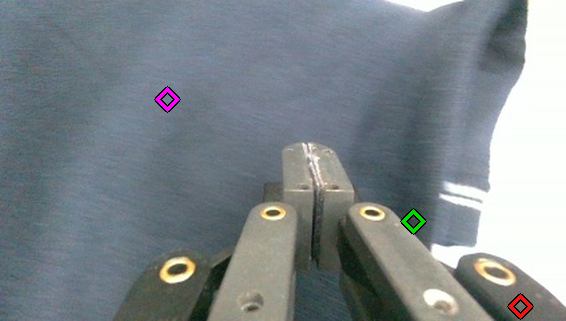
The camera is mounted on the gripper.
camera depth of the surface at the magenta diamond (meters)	0.145
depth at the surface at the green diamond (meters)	0.120
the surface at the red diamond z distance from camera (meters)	0.050
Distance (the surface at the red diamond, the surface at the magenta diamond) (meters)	0.147
